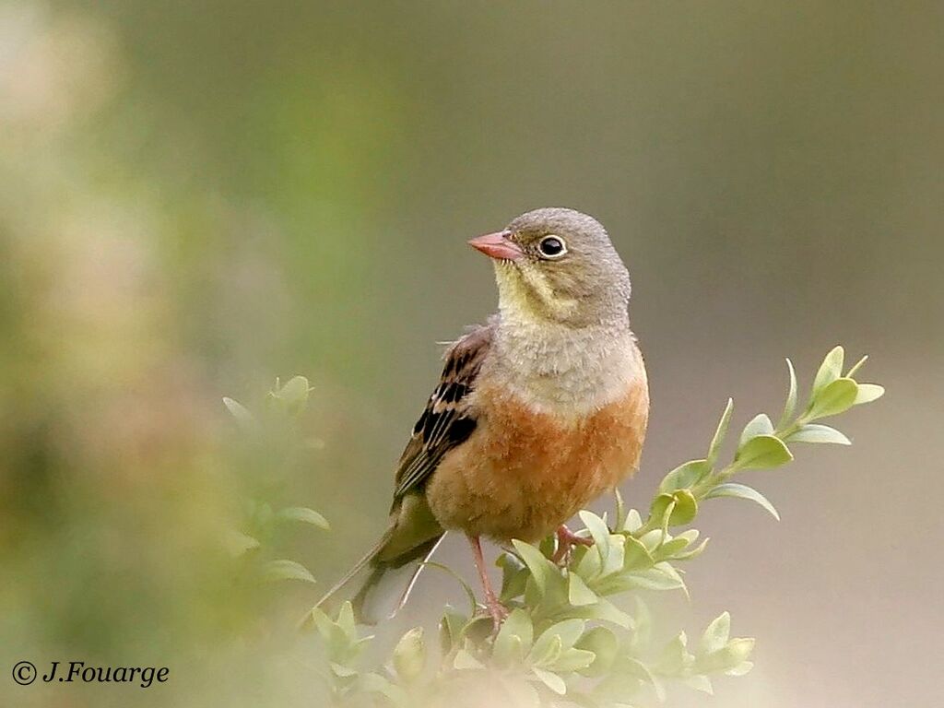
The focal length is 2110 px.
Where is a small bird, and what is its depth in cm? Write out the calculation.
Location: (525, 403)
Edge pixels: (358, 604), (604, 230)
Apparent span = sqrt((604 - 358)^2 + (604 - 230)^2) = 448 px
True span ≈ 12.3 cm
Distance = focal length * true span / apparent span = 2110 * 12.3 / 448 = 57.9 cm
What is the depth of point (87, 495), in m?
0.284
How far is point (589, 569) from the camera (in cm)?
41.2
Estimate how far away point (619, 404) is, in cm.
56.4
